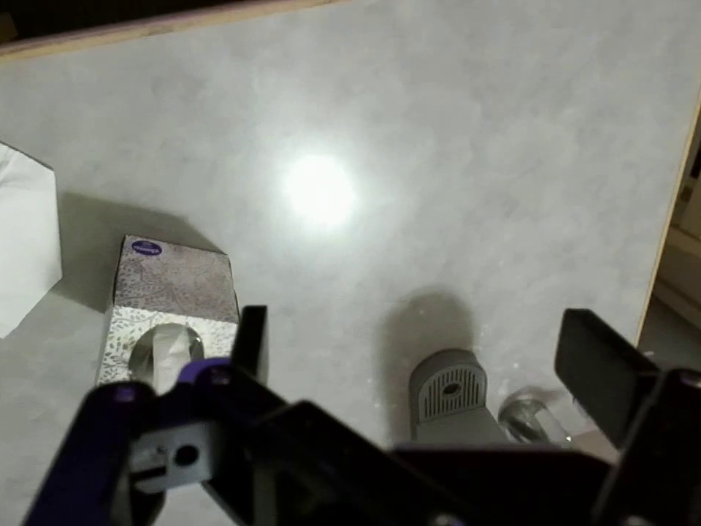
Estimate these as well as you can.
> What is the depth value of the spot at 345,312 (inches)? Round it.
27 inches.
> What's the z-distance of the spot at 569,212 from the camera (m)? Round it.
0.70 meters.
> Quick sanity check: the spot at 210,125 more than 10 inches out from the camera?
Yes.
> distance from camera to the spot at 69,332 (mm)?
592 millimeters.
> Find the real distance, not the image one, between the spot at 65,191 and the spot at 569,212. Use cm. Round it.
59 centimeters.
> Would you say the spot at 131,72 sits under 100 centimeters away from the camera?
Yes.
